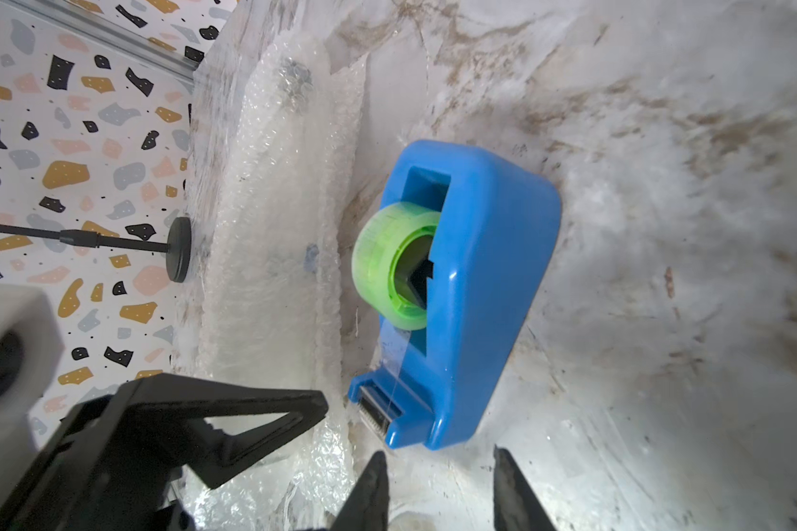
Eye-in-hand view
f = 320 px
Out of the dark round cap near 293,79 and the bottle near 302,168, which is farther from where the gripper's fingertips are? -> dark round cap
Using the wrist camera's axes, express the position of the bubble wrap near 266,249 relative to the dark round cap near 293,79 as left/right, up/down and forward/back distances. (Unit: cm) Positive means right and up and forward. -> [-1.6, -10.7, -0.3]
